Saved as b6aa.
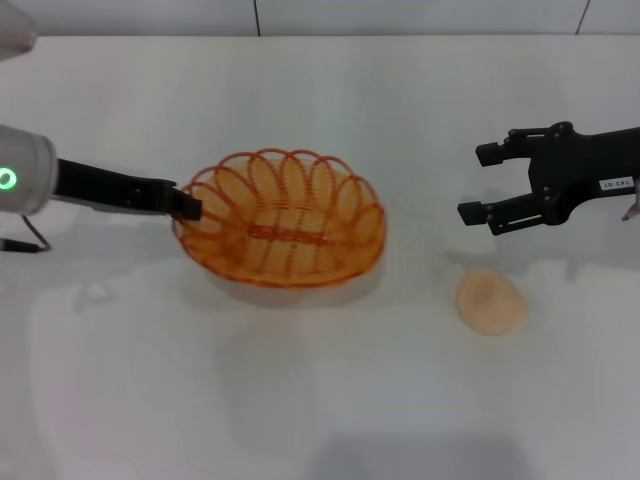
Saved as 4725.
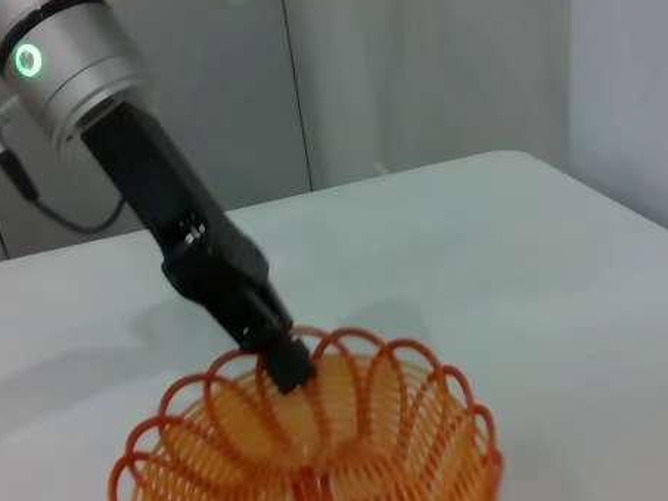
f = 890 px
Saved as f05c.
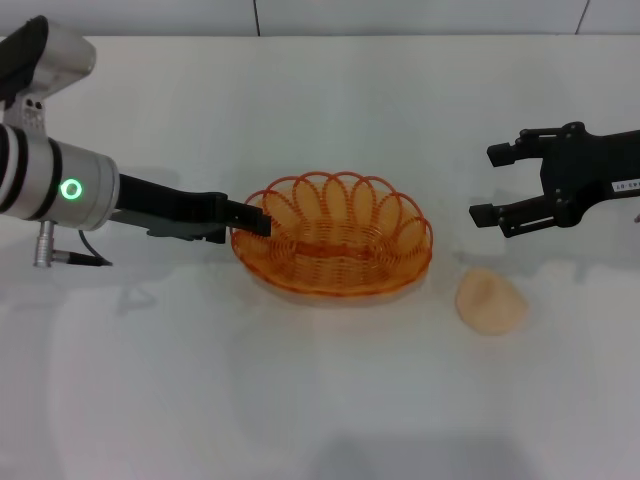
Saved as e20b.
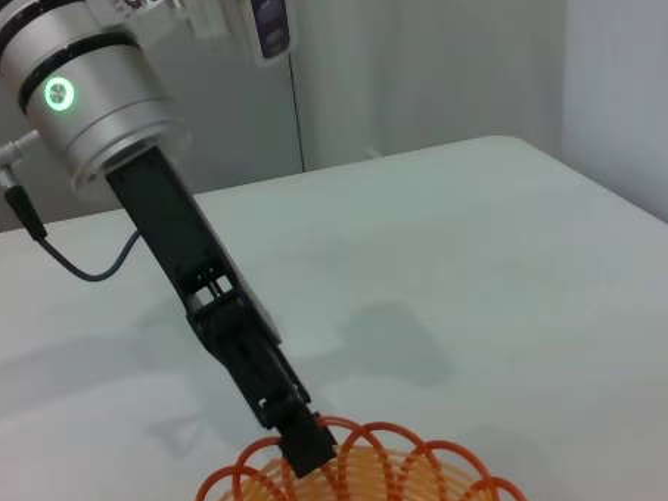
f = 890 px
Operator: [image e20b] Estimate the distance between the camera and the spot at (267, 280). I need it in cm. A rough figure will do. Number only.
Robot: 63
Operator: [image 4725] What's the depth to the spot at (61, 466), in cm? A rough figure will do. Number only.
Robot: 48
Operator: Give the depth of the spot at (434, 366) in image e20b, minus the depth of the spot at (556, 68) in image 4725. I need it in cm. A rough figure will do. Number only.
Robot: -36
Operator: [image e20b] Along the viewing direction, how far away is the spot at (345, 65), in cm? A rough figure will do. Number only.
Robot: 167
